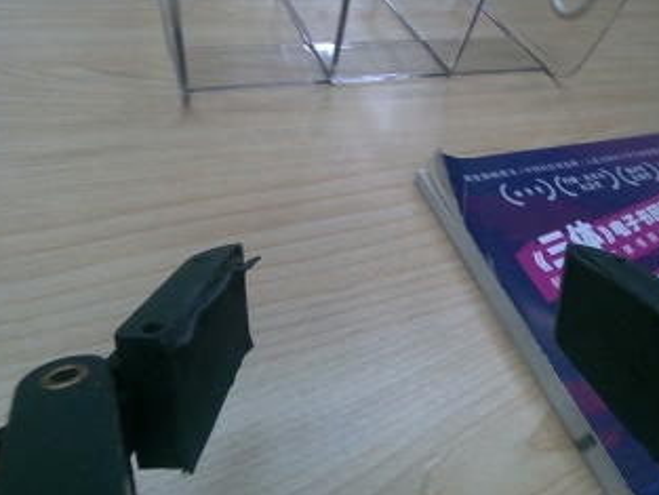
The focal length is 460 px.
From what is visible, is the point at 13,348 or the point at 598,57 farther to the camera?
the point at 598,57

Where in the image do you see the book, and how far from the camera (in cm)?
(634, 236), 20.4 cm

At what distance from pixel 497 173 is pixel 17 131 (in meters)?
0.214

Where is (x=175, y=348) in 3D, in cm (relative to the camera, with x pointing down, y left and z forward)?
(1.4, 2.1, 6.5)

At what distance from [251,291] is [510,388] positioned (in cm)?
10.0

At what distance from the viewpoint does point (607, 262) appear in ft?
0.277

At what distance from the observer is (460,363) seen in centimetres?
16.4

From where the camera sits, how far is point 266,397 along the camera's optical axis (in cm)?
14.7

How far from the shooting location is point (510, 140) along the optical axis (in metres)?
0.250

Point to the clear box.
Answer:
(361, 34)

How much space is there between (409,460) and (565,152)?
0.179 metres

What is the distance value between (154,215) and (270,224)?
45 mm

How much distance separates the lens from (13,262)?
0.535ft

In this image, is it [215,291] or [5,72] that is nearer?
[215,291]

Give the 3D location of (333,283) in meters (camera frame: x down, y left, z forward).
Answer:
(0.014, -0.002, 0.177)

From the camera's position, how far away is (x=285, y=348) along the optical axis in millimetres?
158

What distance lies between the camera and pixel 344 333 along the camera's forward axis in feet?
0.539

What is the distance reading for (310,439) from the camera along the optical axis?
14.1 cm

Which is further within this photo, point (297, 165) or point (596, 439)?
point (297, 165)
